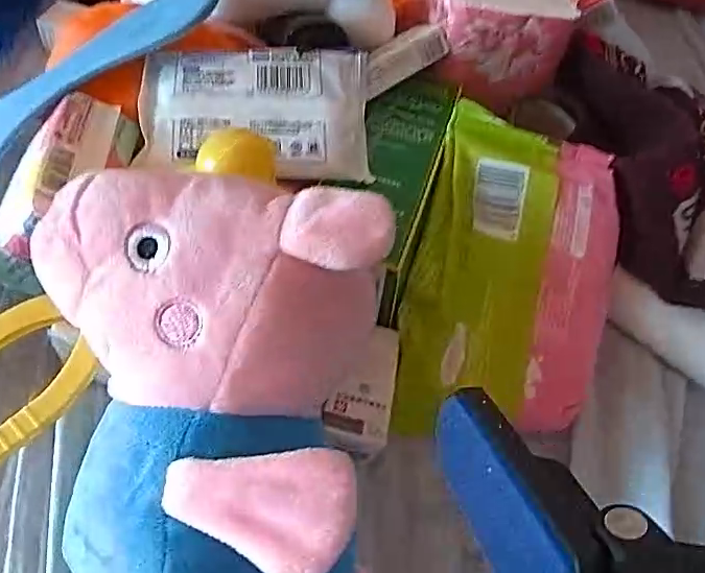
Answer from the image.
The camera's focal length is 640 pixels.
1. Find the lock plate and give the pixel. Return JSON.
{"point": null}
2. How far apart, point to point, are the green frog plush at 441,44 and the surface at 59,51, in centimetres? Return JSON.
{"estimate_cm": null}
